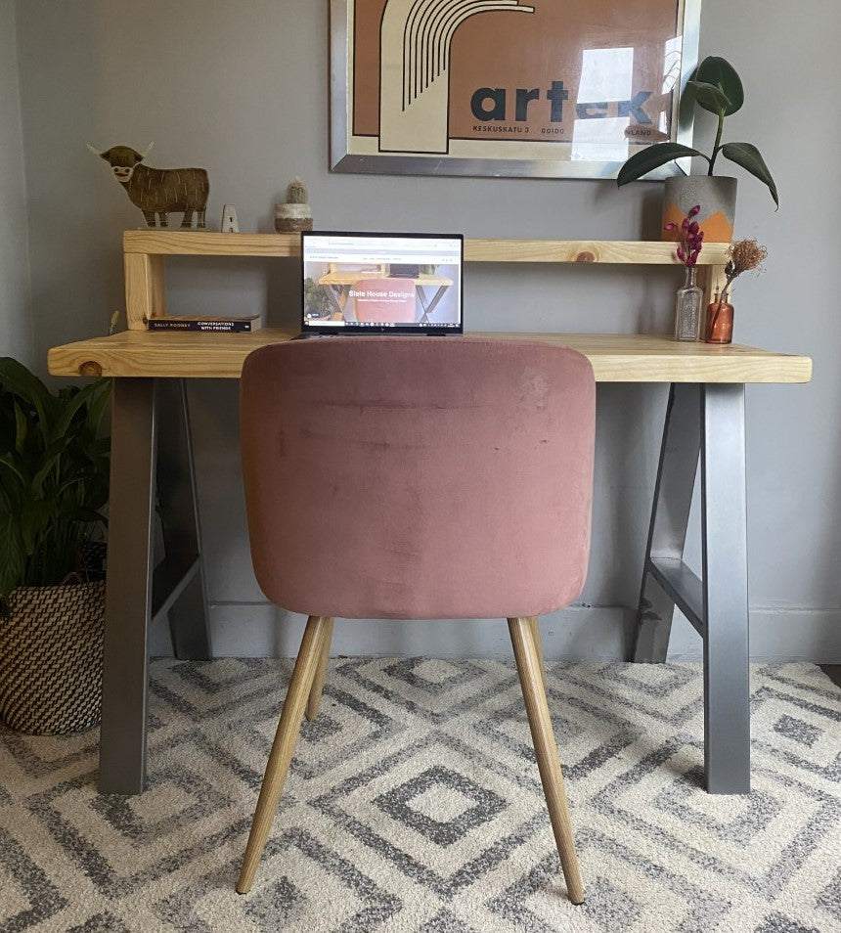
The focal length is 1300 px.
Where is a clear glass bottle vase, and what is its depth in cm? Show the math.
Location: (688, 308)
Edges: (686, 339), (691, 266)
Size in the image = √((691 - 686)² + (339 - 266)²) = 73 px
Actual size ≈ 14.3 cm
Depth = focal length · actual size / size in the image = 1300 · 14.3 / 73 = 254.7 cm
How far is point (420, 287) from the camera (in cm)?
248.1
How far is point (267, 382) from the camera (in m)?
1.900
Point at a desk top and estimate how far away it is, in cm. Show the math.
Location: (593, 345)
Edges: (47, 357), (810, 363)
Size in the image = √((810 - 47)² + (363 - 357)²) = 763 px
Actual size ≈ 129.3 cm
Depth = focal length · actual size / size in the image = 1300 · 129.3 / 763 = 220.3 cm
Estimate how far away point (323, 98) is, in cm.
259.7
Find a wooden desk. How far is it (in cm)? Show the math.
Location: (611, 359)
Edges: (112, 465), (740, 494)
Size in the image = √((740 - 112)² + (494 - 465)²) = 629 px
Actual size ≈ 111.1 cm
Depth = focal length · actual size / size in the image = 1300 · 111.1 / 629 = 229.6 cm
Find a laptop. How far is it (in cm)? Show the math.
Location: (380, 283)
Edges: (302, 283), (461, 283)
Size in the image = 461 - 302 = 159 px
Actual size ≈ 30.2 cm
Depth = focal length · actual size / size in the image = 1300 · 30.2 / 159 = 246.9 cm
